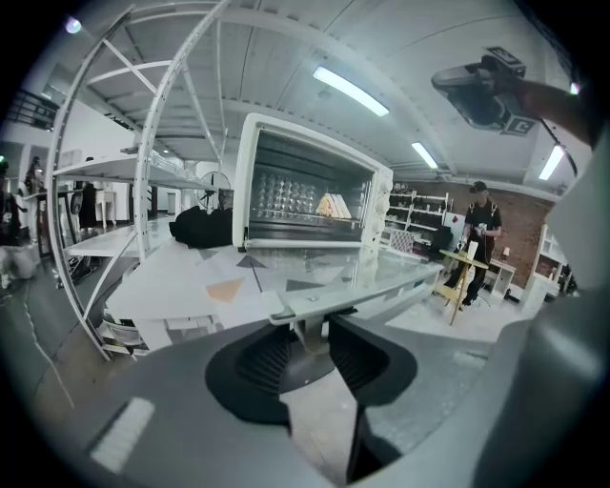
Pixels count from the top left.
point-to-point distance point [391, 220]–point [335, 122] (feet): 10.8
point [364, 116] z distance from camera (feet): 6.9
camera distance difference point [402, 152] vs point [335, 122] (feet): 1.7
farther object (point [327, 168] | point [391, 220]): point [391, 220]
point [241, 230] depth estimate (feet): 0.8
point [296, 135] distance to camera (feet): 0.8
